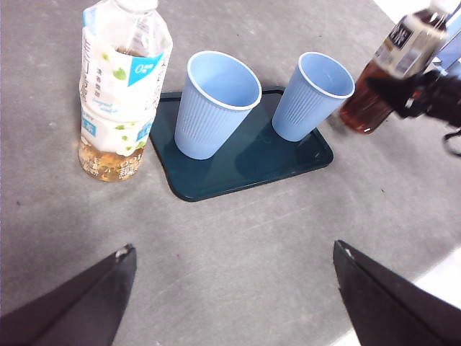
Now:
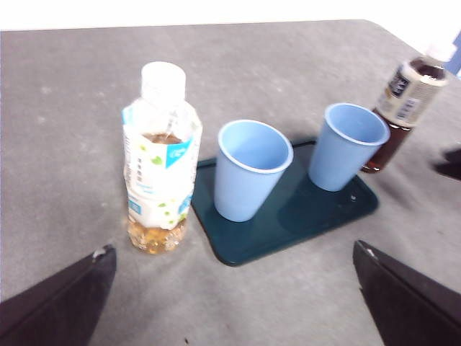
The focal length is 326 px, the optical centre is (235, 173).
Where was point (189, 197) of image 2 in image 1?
[150, 124]
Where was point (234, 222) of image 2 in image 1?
[193, 159]
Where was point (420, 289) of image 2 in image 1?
on the gripper
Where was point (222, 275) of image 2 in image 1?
[177, 208]
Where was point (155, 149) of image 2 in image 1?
[118, 60]
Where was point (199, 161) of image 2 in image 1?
[162, 92]
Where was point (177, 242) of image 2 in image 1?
[132, 172]
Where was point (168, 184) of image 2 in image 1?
[130, 104]
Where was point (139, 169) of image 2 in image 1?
[98, 82]
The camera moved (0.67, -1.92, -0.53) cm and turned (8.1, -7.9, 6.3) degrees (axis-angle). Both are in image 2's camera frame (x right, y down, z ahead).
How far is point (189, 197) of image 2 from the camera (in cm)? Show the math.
In image 1: (150, 124)
Lens distortion: small
With the camera's turn undone = (150, 124) rotated by (-8.1, 7.9, -6.3) degrees = (195, 178)
Parallax in y = 178 - 197 = -19 px
Pixels from centre = 178 - 173 = 5 px
Depth = (focal length * move down - pixels from centre * move ahead) / parallax = (326 * (-1.92) - 5 * (-0.53)) / (-19) = (-625.92 - (-2.65)) / (-19) = -623.27 / (-19) = 32.8 cm
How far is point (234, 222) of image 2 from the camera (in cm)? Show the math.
In image 1: (193, 159)
Lens distortion: small
With the camera's turn undone = (193, 159) rotated by (-8.1, 7.9, -6.3) degrees = (239, 207)
Parallax in y = 207 - 222 = -15 px
Pixels from centre = 207 - 173 = 34 px
Depth = (focal length * move down - pixels from centre * move ahead) / parallax = (326 * (-1.92) - 34 * (-0.53)) / (-15) = (-625.92 - (-18.02)) / (-15) = -607.9 / (-15) = 40.5 cm
